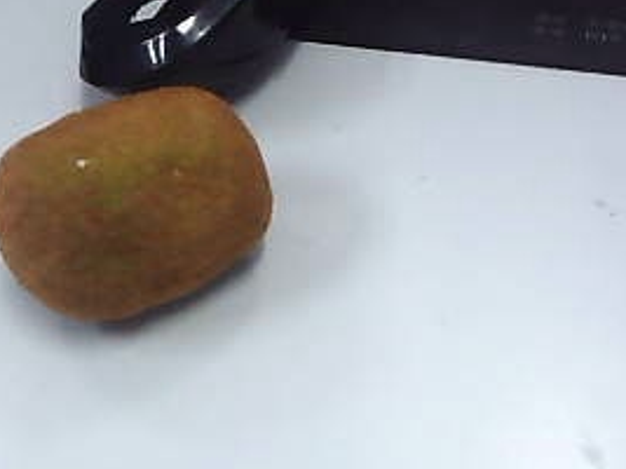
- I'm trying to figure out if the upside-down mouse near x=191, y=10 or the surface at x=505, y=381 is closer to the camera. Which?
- the surface at x=505, y=381
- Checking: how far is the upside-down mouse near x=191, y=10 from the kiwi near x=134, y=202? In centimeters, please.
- 8.4 cm
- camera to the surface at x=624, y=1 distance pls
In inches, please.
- 14.8 in
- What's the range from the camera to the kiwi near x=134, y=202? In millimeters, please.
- 252 mm
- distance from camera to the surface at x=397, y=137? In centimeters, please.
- 33.0 cm
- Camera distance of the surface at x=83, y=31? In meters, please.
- 0.332 m
